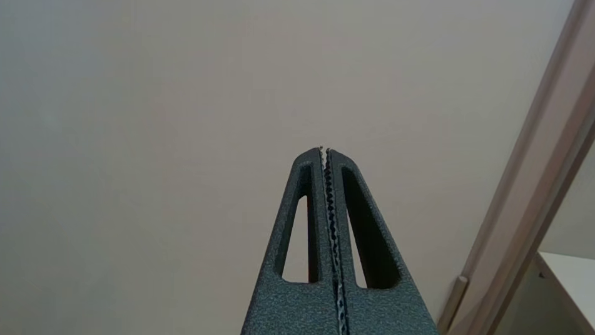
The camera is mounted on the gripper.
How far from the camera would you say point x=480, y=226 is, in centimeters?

About 57.8 centimeters

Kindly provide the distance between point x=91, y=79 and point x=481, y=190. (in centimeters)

About 53.7 centimeters

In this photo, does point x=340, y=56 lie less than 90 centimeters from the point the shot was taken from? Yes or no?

Yes

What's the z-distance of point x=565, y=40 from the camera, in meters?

About 0.465 meters

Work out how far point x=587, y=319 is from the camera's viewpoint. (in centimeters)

About 46.2 centimeters

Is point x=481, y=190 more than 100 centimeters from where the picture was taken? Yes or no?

No

